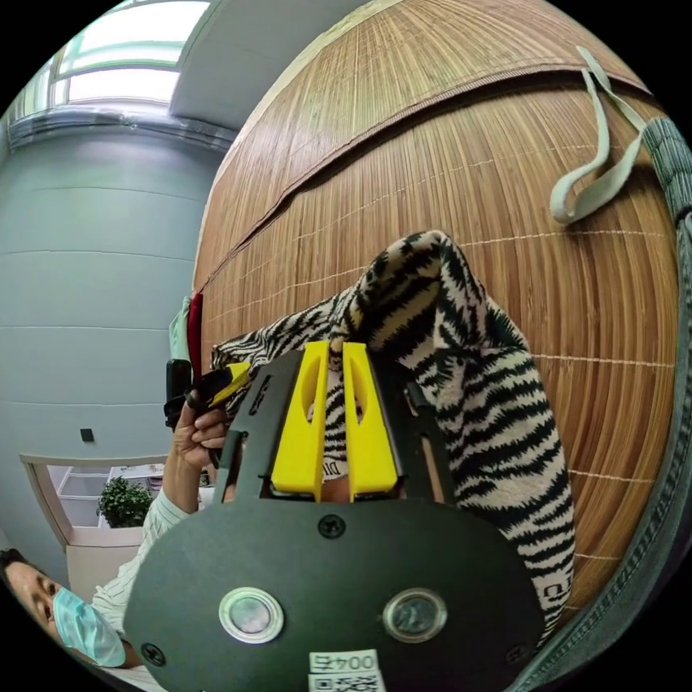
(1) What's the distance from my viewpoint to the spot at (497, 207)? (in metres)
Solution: 0.115
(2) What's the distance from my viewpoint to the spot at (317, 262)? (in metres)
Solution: 0.250
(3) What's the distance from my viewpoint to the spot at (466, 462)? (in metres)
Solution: 0.113
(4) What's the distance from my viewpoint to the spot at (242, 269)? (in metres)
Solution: 0.436
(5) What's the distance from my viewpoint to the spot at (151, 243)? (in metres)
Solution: 1.206
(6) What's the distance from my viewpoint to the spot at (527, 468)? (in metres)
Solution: 0.090
